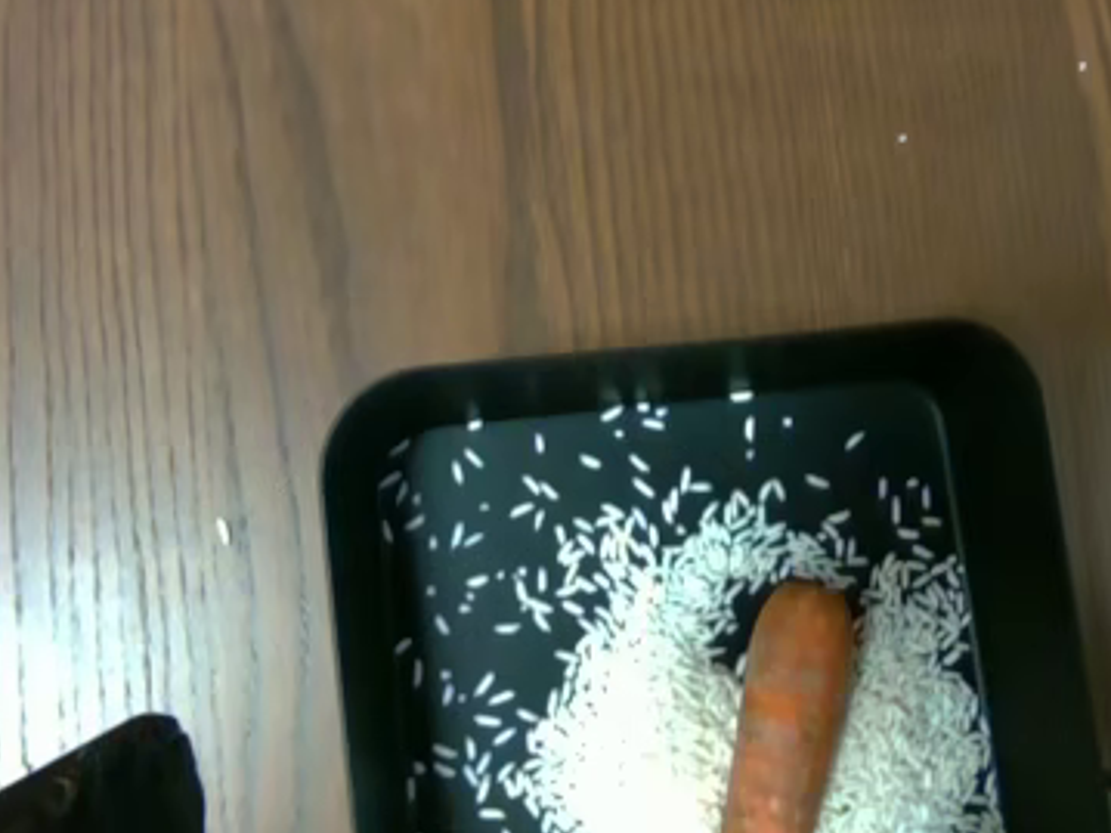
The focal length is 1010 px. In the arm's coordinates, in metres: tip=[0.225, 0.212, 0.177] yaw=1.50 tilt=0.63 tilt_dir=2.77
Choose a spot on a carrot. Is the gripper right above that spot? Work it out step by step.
Carrot: pixel (793, 682)
Spot straight below the gripper: (506, 626)
Offset right in the image ≈ 0.073 m
Offset up in the image ≈ -0.013 m
Image right, in the arm's axes = (cos(yaw), sin(yaw)) = (cos(1.50), sin(1.50)) = (0.071, 0.997)
Image up, in the arm's axes = (-sin(yaw), cos(yaw)) = (-0.997, 0.071)
Move = offset right · image right + offset up · image up = 0.073 · (0.071, 0.997) + (-0.013) · (-0.997, 0.071) = (0.018, 0.072) m
Target = tip + move = (0.225, 0.212) + (0.018, 0.072) = (0.243, 0.284) m
Distance to move = √(0.018² + 0.072²) = 0.074 m
Lined up (within 0.02 m)? 0.074 ≥ 0.02, so no
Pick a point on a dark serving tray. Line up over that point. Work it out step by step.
Dark serving tray: pixel (926, 382)
Spot straight below the gripper: (506, 626)
Offset right in the image ≈ 0.122 m
Offset up in the image ≈ 0.071 m
Image right, in the arm's axes = (cos(yaw), sin(yaw)) = (cos(1.50), sin(1.50)) = (0.071, 0.997)
Image up, in the arm's axes = (-sin(yaw), cos(yaw)) = (-0.997, 0.071)
Move = offset right · image right + offset up · image up = 0.122 · (0.071, 0.997) + 0.071 · (-0.997, 0.071) = (-0.062, 0.127) m
Target = tip + move = (0.225, 0.212) + (-0.062, 0.127) = (0.163, 0.339) m
Distance to move = √((-0.062)² + 0.127²) = 0.141 m
Lined up before moving (within 0.02 m)? 0.141 ≥ 0.02, so no
